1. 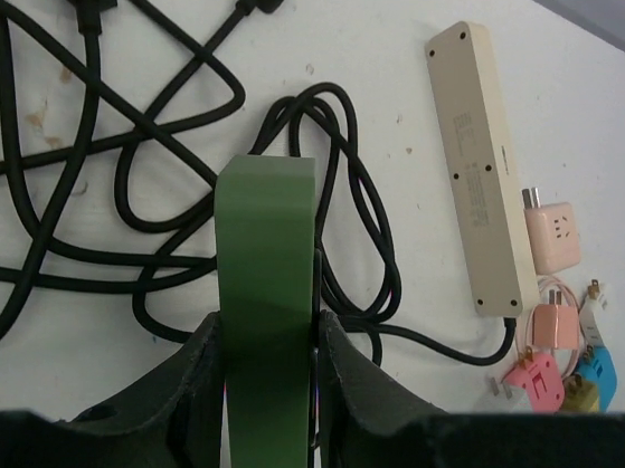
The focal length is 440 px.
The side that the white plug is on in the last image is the right.
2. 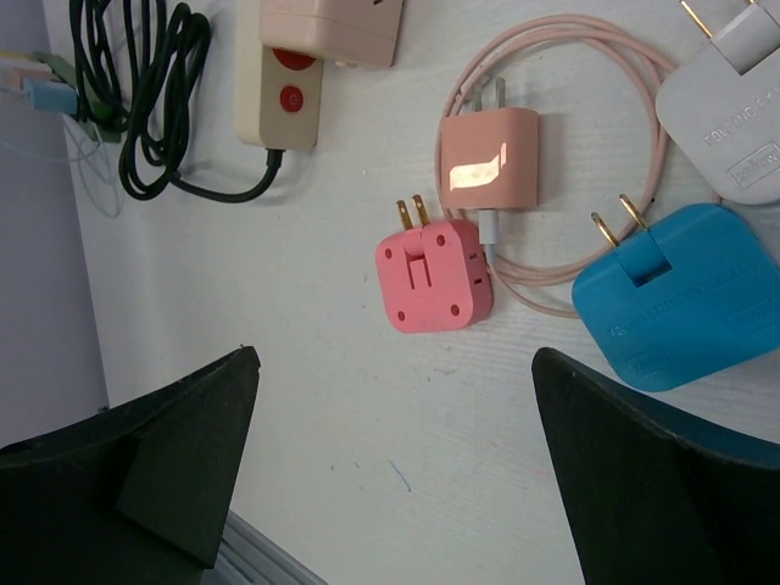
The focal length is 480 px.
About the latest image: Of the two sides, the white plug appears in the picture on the right.
